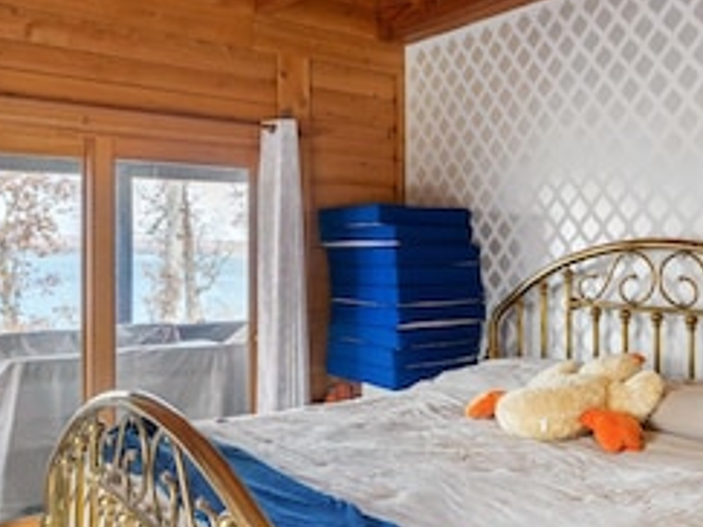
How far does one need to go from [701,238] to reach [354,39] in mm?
2301

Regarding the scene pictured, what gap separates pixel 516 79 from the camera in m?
3.89

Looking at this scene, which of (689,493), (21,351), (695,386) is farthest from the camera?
(21,351)

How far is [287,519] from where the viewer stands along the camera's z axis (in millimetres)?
1782

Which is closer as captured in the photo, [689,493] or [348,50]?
[689,493]

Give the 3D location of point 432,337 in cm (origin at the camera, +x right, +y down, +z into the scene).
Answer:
(43, 37, 390)

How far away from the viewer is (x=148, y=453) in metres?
1.84

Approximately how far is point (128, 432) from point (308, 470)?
0.52 metres

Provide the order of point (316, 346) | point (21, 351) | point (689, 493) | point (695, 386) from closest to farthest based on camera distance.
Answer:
point (689, 493) < point (695, 386) < point (21, 351) < point (316, 346)

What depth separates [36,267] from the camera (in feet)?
11.8

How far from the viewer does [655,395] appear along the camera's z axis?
8.72 ft

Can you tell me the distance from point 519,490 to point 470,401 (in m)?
1.10

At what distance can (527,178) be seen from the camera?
383 cm

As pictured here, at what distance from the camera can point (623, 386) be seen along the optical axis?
274 cm

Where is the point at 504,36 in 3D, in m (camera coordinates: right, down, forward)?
(0.82, -1.20, 3.98)

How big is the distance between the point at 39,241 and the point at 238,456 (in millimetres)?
1741

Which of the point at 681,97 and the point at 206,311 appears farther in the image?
the point at 206,311

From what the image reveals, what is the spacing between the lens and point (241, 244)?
4131 millimetres

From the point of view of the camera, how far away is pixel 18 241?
141 inches

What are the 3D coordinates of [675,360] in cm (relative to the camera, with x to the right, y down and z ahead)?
(138, 41, 315)

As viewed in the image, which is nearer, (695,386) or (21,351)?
(695,386)

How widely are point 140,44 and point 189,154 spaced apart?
0.56 meters

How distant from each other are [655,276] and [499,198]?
1.04 metres
